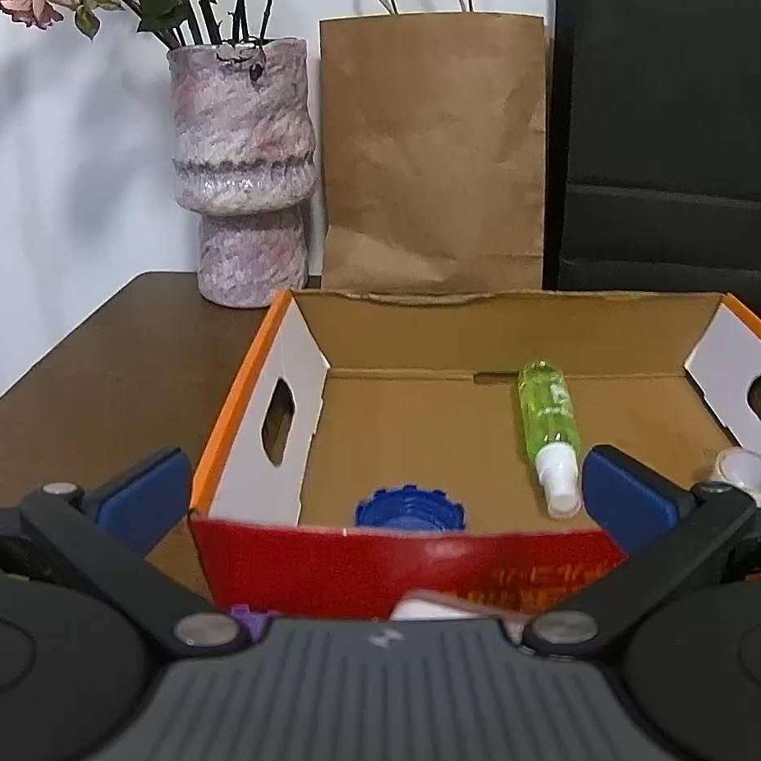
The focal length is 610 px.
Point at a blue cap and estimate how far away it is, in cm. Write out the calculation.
Location: (410, 508)
Edges: (357, 506), (465, 509)
Size in the image = √((465 − 357)² + (509 − 506)²) = 108 px
Actual size ≈ 5.7 cm
Distance = focal length × actual size ÷ size in the image = 610 × 5.7 ÷ 108 = 32.2 cm
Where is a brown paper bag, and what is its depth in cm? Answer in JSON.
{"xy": [434, 155], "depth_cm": 53.5}
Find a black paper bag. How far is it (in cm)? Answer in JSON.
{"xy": [693, 139], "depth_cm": 45.8}
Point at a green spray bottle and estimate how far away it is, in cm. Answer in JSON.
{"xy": [547, 418], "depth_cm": 35.0}
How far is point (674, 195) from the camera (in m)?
0.48
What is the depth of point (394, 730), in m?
0.04
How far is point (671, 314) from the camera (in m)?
0.42
